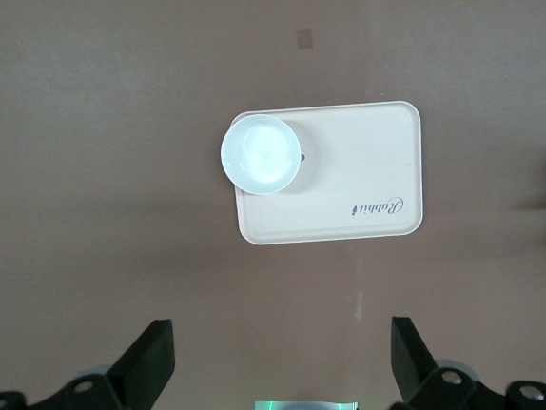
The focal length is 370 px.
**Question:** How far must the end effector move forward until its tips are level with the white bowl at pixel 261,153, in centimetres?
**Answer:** 42.7

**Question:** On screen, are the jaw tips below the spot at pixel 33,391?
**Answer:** no

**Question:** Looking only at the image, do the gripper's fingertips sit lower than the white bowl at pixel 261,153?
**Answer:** yes

